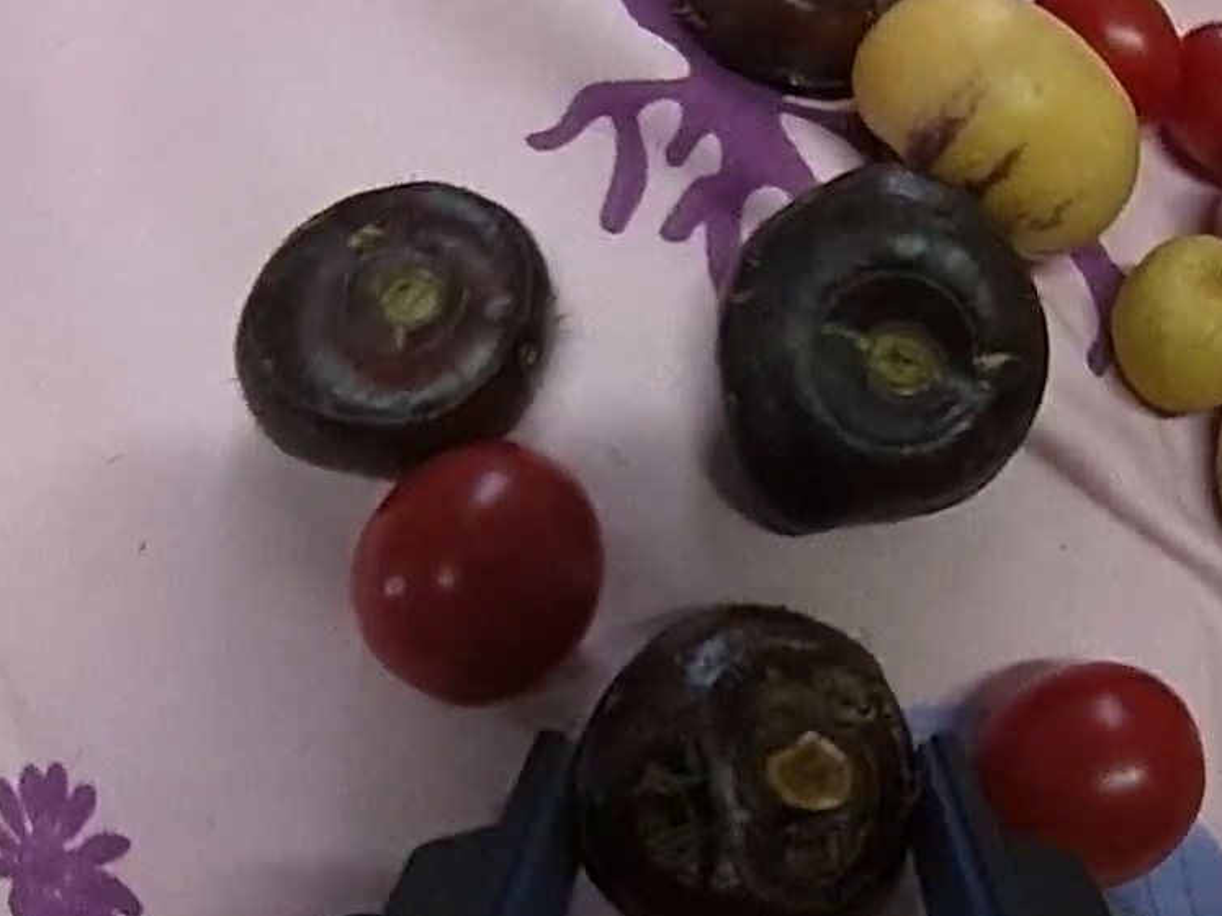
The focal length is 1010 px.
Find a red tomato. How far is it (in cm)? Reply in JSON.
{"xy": [1088, 792], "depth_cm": 11.5}
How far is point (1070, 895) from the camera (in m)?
0.087
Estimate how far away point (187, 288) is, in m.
0.134
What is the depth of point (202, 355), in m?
0.132
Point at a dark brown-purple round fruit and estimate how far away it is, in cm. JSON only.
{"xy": [743, 789], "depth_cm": 10.5}
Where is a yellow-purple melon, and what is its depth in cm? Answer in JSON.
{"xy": [995, 115], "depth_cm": 12.3}
